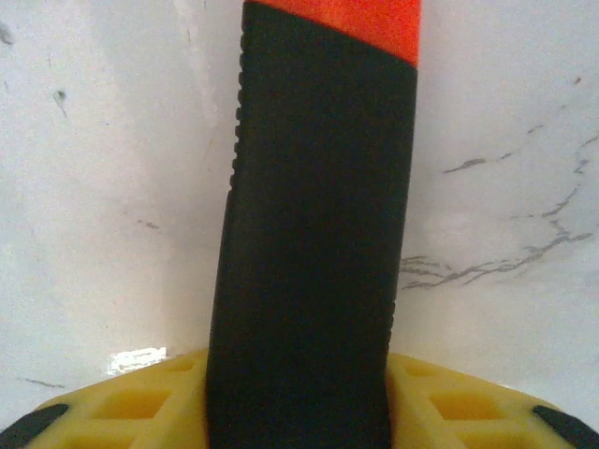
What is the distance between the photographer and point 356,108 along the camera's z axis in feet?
0.224

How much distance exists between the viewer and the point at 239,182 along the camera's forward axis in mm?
71

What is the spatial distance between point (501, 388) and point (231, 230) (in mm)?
63

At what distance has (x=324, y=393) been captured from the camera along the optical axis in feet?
0.245

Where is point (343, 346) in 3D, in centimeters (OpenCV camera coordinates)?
(0.9, 2.4, 7.4)

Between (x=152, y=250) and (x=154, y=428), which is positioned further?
(x=152, y=250)

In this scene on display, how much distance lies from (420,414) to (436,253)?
0.034 m

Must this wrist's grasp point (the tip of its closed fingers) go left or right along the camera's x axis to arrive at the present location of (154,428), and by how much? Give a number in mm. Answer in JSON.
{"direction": "left", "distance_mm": 24}

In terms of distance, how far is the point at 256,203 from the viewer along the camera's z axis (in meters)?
0.070

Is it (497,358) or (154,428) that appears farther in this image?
(497,358)

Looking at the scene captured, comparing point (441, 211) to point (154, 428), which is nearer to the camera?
point (154, 428)

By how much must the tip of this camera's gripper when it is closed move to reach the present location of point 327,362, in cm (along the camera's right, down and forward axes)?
(0.5, -0.9, -1.9)

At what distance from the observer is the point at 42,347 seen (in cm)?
9.3

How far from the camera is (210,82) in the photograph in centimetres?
7.4

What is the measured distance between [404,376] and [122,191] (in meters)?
0.074

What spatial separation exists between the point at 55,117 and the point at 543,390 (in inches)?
5.23

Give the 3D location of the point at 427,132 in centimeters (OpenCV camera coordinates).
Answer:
(2.7, -2.0, 7.6)

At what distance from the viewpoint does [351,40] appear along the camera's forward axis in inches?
2.63

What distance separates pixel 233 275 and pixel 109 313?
0.131 feet

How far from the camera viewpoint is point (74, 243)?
8.5cm

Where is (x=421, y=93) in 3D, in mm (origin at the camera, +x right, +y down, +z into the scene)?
(25, -27, 74)

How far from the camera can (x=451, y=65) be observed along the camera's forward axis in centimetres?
7.3

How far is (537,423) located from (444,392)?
0.016 m

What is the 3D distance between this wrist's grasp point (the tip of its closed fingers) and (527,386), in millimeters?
58
